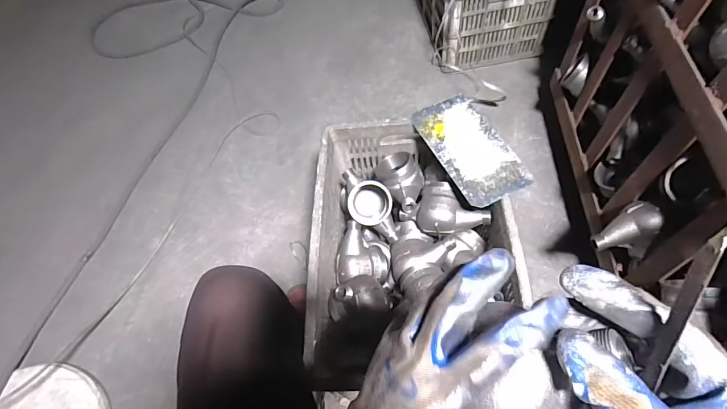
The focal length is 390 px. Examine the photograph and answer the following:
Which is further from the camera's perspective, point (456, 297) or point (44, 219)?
point (44, 219)

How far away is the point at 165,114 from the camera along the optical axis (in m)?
1.165

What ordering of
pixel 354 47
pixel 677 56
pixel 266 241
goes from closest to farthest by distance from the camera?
pixel 677 56
pixel 266 241
pixel 354 47

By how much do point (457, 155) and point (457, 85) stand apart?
538mm

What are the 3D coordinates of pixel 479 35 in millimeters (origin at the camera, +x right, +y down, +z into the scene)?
(325, -474, 1090)

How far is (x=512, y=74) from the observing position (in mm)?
1148

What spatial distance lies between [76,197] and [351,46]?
36.75 inches

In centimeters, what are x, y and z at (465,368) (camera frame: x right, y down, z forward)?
(5.5, 8.8, 20.8)

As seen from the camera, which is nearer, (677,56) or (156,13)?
(677,56)

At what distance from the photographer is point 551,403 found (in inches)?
8.53

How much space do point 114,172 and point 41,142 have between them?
0.861 feet

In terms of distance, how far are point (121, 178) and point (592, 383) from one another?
1.225 metres

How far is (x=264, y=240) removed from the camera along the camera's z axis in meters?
0.937

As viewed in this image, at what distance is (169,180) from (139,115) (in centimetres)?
25.7

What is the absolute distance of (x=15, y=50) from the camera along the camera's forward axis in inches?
51.48

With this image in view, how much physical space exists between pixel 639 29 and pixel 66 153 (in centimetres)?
139.5

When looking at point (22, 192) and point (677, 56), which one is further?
point (22, 192)

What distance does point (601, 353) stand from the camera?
195 millimetres

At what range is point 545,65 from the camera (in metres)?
1.135

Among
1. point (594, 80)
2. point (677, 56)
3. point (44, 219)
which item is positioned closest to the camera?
point (677, 56)

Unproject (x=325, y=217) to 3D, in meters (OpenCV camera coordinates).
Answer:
(-0.067, 0.022, 0.672)

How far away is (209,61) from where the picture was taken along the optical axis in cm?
128.3

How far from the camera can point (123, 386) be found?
0.808 meters
